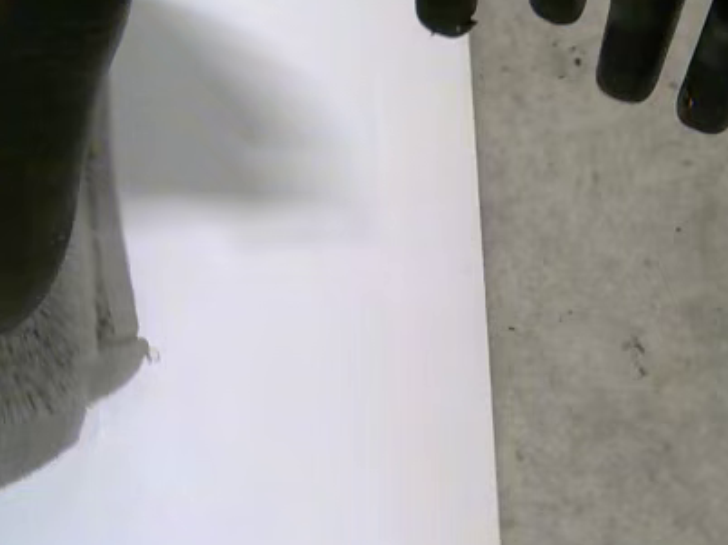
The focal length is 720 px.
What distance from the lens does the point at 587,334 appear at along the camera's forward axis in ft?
1.633

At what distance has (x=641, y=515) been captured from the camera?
0.489 metres

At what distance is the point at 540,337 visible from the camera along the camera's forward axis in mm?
514

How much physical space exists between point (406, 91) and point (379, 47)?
0.116ft

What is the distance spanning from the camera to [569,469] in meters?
0.511

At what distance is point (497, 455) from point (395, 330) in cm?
16.4

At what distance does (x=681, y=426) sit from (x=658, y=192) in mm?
161

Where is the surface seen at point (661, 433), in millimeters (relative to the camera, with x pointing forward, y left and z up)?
(479, -206, -112)

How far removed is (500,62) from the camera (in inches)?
20.18

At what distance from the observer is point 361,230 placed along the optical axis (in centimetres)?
41.1

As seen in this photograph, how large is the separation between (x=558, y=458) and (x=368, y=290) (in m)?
0.212

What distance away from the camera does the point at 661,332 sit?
474 mm

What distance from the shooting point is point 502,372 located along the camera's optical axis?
52.9 cm

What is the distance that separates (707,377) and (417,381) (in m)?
0.197

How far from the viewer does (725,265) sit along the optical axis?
453 mm

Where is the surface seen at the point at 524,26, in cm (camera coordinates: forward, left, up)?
(50.3, -11.5, 17.7)

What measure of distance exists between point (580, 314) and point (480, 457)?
0.127 m

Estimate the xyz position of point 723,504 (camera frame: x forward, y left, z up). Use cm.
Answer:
(46.3, -24.3, -15.7)
